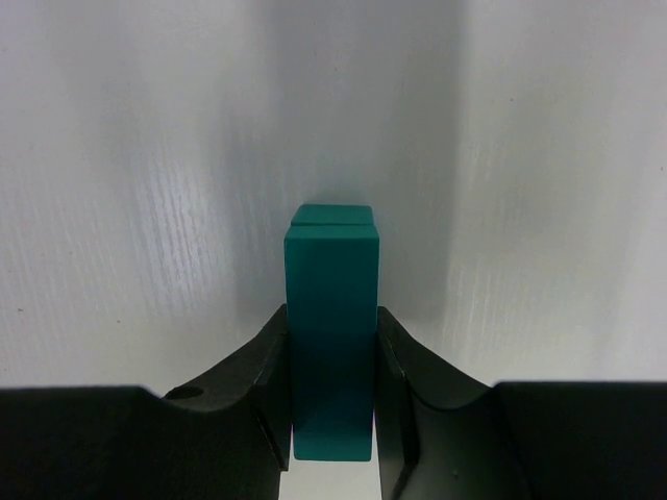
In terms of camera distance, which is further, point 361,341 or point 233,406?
point 361,341

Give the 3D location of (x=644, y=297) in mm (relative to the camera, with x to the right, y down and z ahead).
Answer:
(111, 15, 148)

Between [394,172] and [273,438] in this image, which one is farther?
[394,172]

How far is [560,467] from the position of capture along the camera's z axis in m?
0.030

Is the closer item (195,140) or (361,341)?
(361,341)

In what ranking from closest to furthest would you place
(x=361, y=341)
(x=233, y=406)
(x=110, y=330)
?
(x=233, y=406) → (x=361, y=341) → (x=110, y=330)

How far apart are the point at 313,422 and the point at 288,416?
2.8 cm

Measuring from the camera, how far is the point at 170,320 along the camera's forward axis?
159 mm

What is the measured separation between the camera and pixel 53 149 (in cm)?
13.8

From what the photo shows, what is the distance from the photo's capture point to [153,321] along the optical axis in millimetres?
159

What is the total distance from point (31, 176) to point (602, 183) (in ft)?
0.641

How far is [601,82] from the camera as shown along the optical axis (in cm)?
12.5

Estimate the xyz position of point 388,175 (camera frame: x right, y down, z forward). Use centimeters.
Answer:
(1.6, -2.7, 13.7)

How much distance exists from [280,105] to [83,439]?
0.385ft

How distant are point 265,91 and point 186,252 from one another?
6.3cm

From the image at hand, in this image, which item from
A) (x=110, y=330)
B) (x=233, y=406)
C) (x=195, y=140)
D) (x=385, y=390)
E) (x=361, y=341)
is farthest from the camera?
(x=110, y=330)

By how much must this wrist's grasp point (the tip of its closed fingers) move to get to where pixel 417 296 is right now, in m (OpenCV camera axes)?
(0.031, -0.006, 0.003)

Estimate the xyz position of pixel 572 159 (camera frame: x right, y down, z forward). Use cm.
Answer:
(7.6, -3.1, 13.3)

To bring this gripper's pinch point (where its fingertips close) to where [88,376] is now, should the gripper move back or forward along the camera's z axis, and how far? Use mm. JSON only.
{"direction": "forward", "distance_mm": 20}

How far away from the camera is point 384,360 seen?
10.0 centimetres

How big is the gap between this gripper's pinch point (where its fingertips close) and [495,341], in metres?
0.063

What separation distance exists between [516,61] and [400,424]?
0.112 meters

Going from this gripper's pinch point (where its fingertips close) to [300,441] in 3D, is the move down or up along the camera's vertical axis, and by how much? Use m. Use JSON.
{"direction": "down", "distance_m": 0.037}

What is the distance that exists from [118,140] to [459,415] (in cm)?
13.9

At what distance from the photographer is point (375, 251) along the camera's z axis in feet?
0.350

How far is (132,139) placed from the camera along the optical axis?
136 millimetres

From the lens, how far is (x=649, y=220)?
13.9 centimetres
